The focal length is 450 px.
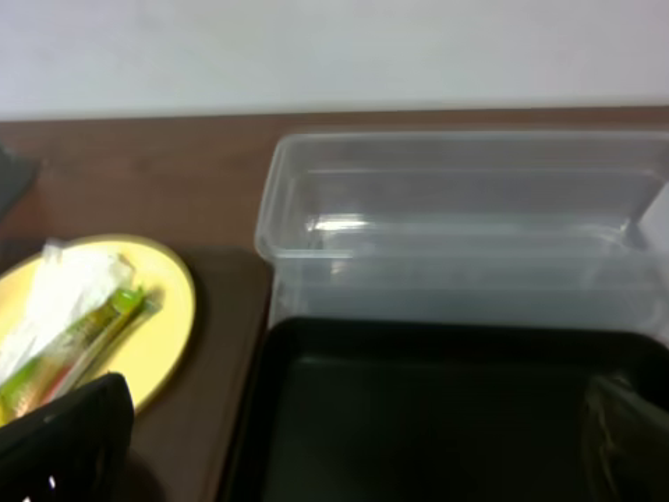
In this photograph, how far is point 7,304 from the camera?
369mm

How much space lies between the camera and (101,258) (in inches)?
14.97

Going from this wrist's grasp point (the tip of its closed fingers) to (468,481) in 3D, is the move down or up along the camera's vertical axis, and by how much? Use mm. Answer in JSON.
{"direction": "down", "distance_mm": 107}

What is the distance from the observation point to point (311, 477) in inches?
11.07

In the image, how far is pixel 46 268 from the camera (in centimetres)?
37.8

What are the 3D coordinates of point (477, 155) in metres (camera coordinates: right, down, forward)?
(0.115, -0.077, 0.359)

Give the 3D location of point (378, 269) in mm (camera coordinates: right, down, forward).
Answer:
(29, 12, 293)

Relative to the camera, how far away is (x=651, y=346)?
11.19 inches

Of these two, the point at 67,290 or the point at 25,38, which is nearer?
the point at 67,290

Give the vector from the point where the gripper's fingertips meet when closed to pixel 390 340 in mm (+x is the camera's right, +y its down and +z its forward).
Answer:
(37, 29, 222)

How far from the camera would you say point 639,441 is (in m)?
0.072

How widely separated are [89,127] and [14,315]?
0.988 ft

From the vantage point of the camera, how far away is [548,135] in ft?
1.133

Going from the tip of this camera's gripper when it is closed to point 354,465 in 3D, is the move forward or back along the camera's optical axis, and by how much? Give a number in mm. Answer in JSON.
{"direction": "forward", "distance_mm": 190}

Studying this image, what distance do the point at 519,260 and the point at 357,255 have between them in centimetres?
10.6

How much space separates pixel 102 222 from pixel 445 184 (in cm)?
33.4

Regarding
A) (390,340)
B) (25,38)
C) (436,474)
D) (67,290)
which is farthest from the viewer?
(25,38)

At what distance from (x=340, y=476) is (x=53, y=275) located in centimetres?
28.0

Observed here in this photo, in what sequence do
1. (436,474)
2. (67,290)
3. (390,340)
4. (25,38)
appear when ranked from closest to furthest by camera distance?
(436,474), (390,340), (67,290), (25,38)

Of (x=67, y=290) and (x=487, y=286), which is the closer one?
(x=487, y=286)

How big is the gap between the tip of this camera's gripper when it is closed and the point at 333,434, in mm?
221

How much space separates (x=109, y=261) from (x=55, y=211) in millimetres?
144

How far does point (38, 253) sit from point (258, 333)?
232mm

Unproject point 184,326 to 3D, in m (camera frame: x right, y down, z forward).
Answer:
(-0.112, 0.057, 0.342)

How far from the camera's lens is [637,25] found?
1.591ft

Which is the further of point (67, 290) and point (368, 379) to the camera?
point (67, 290)

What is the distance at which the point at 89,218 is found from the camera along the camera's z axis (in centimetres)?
46.1
